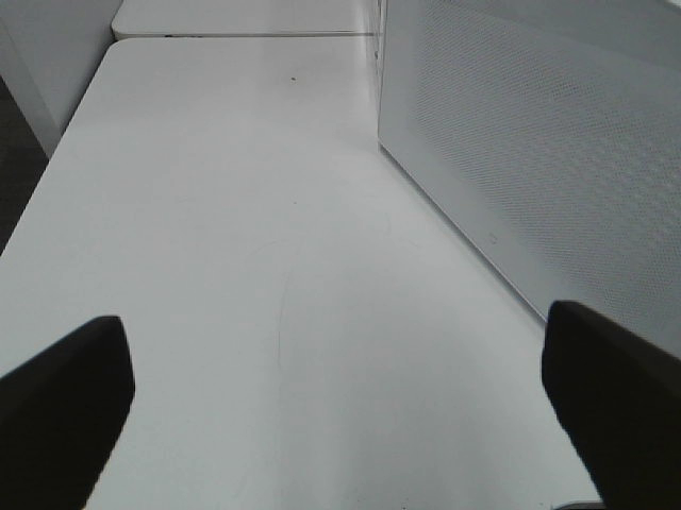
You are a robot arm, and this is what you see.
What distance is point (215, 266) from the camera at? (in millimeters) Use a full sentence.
The estimated depth of point (215, 266) from the camera is 456 millimeters.
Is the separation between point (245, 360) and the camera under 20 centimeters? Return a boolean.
False
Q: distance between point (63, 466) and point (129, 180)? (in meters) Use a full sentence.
Point (63, 466) and point (129, 180) are 0.471 meters apart.
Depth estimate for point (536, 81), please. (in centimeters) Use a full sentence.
Point (536, 81) appears at a camera distance of 32.3 centimeters.
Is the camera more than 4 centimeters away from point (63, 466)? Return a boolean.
True
